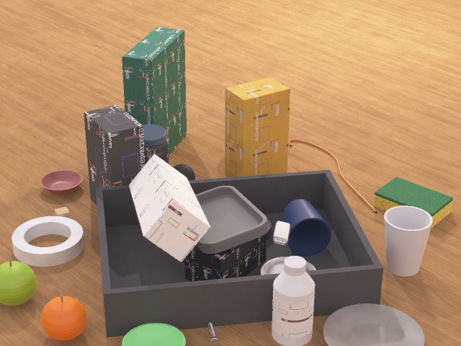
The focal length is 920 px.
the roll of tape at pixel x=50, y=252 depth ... 144 cm
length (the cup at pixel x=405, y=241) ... 11 cm
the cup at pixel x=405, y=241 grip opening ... 6 cm
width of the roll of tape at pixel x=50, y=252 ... 11 cm
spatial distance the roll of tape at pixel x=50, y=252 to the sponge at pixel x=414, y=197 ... 62 cm
